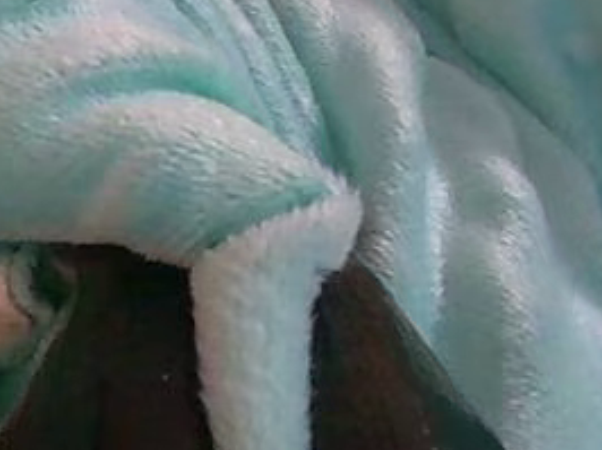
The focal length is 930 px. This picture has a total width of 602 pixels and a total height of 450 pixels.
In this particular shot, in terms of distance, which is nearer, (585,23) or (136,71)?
(136,71)

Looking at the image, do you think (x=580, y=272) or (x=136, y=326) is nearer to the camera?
(x=136, y=326)

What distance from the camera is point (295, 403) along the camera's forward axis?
66 mm

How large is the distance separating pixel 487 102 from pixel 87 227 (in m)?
0.073

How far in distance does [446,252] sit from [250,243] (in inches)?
1.82

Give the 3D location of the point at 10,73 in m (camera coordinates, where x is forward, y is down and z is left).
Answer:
(0.075, -0.013, 0.025)

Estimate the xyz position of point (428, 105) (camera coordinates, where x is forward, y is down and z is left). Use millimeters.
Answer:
(127, -16, -17)

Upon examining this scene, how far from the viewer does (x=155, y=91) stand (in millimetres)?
78

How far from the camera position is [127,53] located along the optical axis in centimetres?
7.9

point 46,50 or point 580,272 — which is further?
point 580,272

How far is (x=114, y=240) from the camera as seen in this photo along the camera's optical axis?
75 millimetres

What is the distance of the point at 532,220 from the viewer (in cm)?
11.6

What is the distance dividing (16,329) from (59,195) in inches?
0.89

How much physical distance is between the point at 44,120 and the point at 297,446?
3.3 cm

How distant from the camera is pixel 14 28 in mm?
77

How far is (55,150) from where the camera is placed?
73mm

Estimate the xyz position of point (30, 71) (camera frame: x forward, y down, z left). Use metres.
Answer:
(0.075, -0.013, 0.023)

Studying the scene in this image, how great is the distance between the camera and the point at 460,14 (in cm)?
14.3

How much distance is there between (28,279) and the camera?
8.5cm

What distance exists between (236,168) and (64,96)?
0.053 ft
